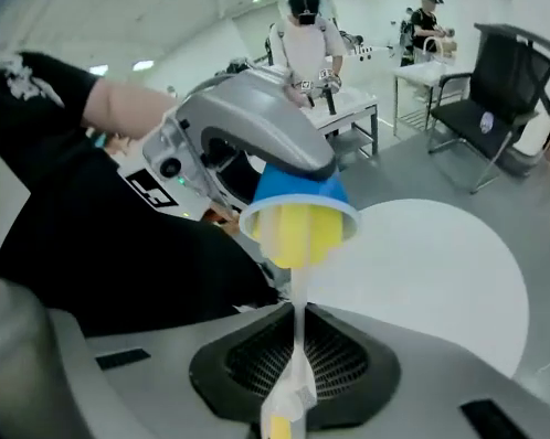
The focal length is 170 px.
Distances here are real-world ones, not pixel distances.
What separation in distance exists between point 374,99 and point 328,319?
51.93 inches

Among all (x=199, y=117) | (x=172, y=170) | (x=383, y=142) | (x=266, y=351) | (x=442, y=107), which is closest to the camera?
(x=266, y=351)

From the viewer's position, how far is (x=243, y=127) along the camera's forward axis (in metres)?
0.08

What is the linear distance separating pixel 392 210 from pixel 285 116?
357 millimetres

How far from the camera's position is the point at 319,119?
957mm

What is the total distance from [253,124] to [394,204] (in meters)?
0.38

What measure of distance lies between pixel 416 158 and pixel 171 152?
155.0cm

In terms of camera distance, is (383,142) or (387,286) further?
(383,142)

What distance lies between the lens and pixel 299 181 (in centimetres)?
8.5

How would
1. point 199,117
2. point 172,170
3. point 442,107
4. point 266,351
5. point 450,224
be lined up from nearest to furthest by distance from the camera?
point 266,351
point 199,117
point 172,170
point 450,224
point 442,107

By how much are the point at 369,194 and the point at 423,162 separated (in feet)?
1.81

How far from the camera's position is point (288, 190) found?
0.10 metres

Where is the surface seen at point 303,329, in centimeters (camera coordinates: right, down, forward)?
(1.7, 7.5, 10.1)

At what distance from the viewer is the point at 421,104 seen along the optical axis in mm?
1452

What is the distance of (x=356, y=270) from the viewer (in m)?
0.31

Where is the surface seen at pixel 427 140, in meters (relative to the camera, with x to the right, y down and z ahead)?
(1.305, -0.711, 1.006)

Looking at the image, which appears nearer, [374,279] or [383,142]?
[374,279]

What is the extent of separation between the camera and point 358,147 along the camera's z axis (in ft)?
3.89

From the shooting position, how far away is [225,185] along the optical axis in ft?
0.52

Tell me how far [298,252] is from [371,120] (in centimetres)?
136.9

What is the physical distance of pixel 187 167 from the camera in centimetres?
14.1

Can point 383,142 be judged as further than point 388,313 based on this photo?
Yes

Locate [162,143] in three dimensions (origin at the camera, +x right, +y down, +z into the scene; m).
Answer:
(-0.094, -0.062, 0.122)
